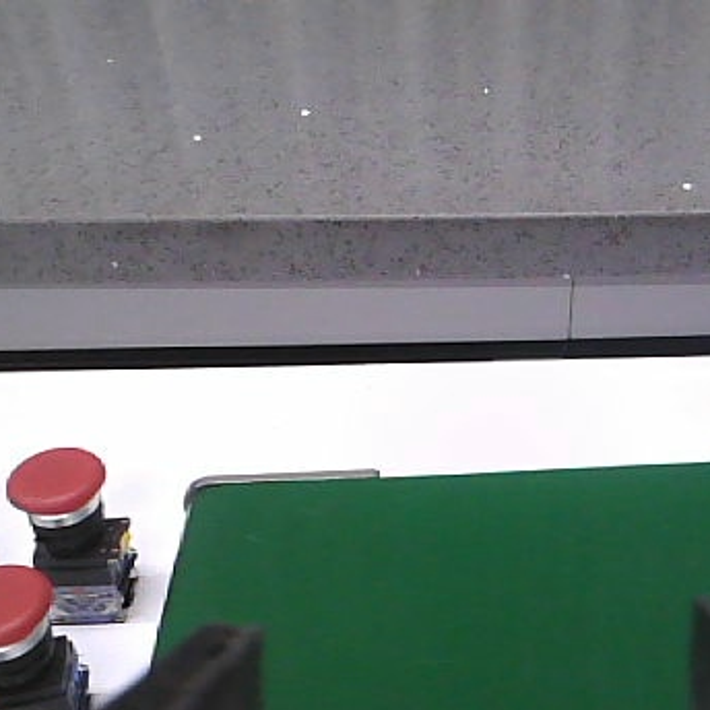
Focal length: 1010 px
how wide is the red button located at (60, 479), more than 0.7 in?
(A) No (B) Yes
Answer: B
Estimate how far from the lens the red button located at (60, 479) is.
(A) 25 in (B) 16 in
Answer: B
